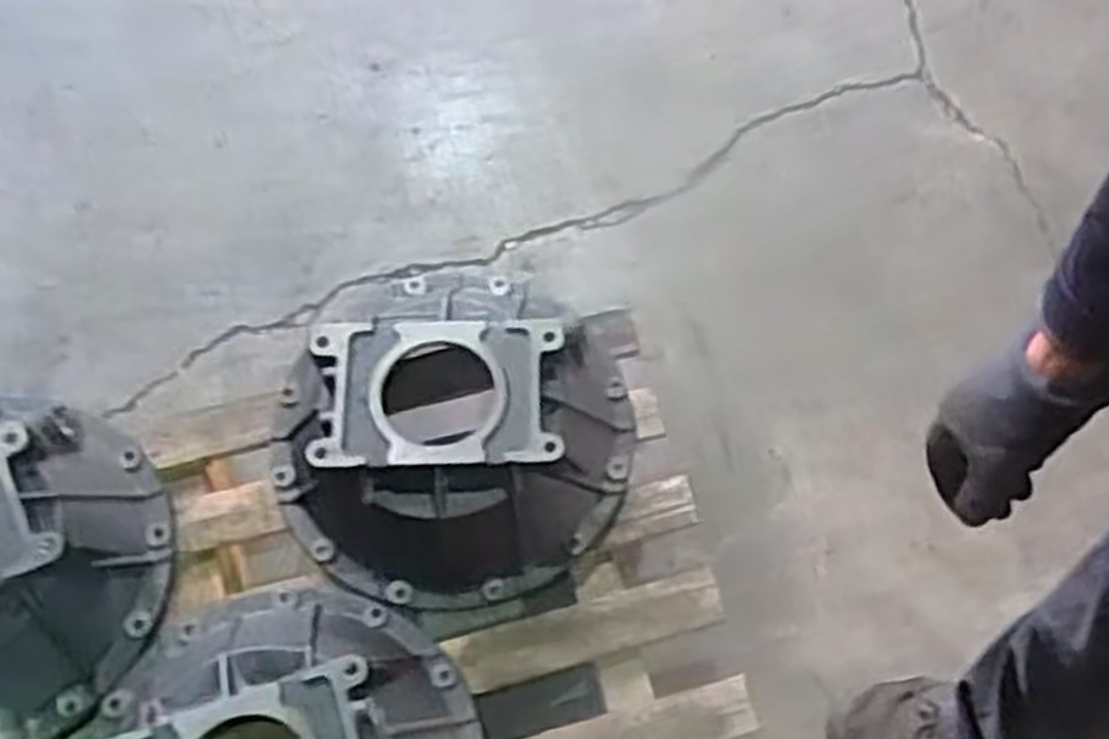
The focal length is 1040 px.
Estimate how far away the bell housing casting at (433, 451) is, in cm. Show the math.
Edges: (273, 442), (639, 442)
True span ≈ 37.5 cm
Apparent span = 639 - 273 = 366 px
Depth = focal length × true span / apparent span = 1040 × 37.5 / 366 = 106.6 cm
